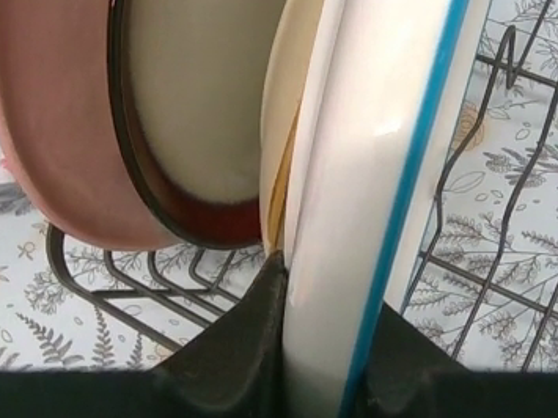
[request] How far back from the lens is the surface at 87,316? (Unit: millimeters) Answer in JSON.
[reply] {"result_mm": 339}
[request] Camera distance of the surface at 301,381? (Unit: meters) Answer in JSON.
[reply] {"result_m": 0.091}
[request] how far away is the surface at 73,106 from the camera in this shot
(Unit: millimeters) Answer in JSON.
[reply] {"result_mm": 199}
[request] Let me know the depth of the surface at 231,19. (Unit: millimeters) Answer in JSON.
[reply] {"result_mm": 227}
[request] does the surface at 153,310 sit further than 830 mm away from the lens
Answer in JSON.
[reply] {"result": false}
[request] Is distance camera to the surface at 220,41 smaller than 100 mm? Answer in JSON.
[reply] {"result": false}
